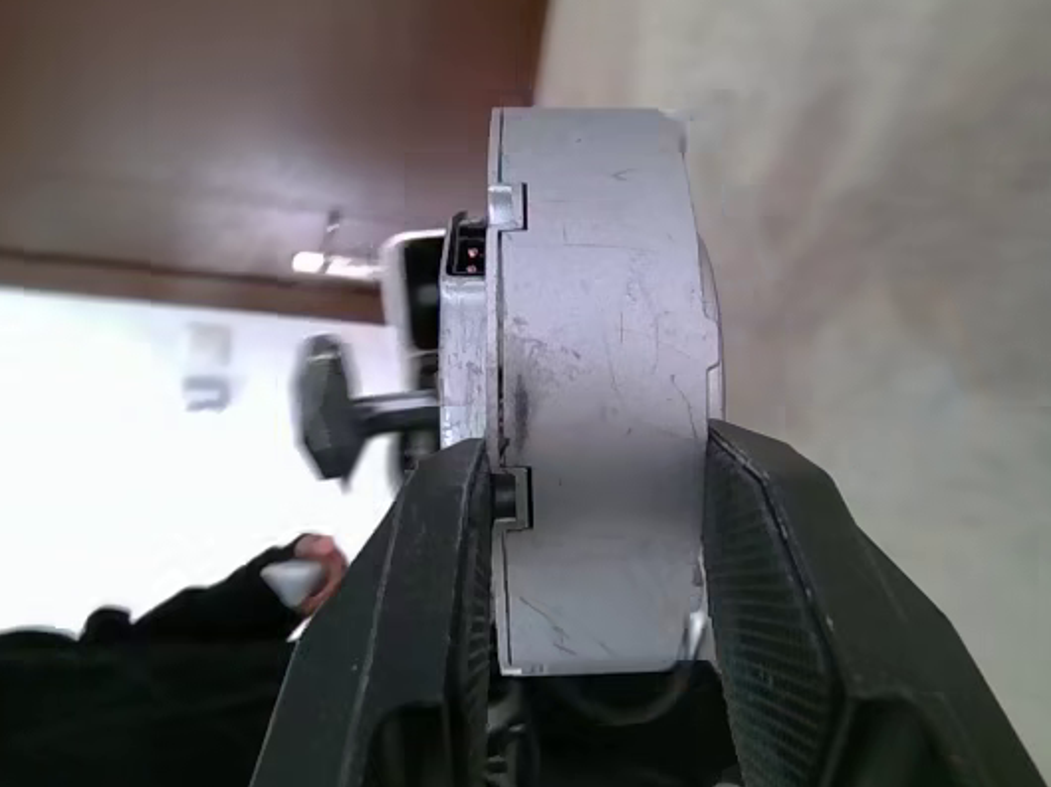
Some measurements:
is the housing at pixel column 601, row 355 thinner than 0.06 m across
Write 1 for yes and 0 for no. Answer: 1
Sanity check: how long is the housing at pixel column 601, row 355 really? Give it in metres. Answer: about 0.085 m
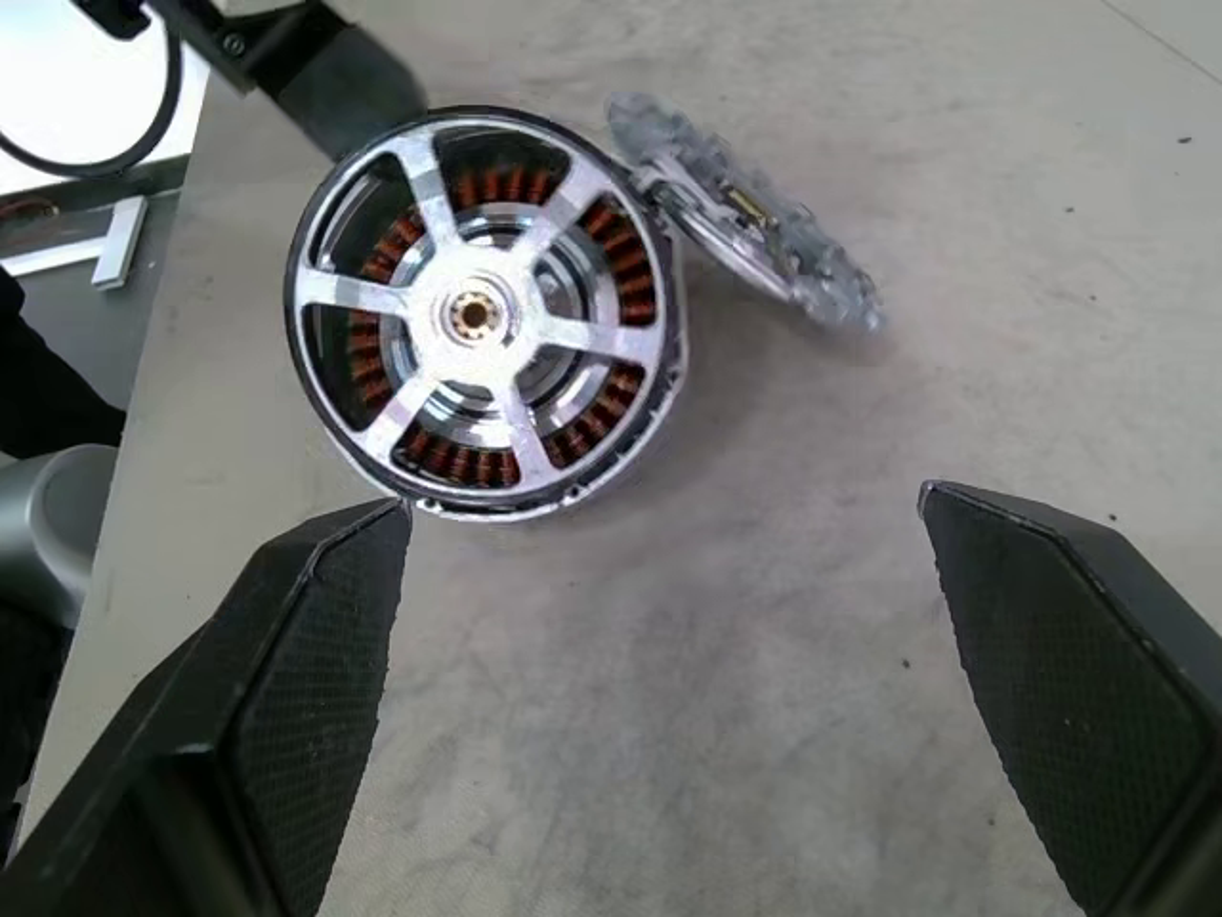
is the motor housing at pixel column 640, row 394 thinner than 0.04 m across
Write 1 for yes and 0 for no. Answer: 0
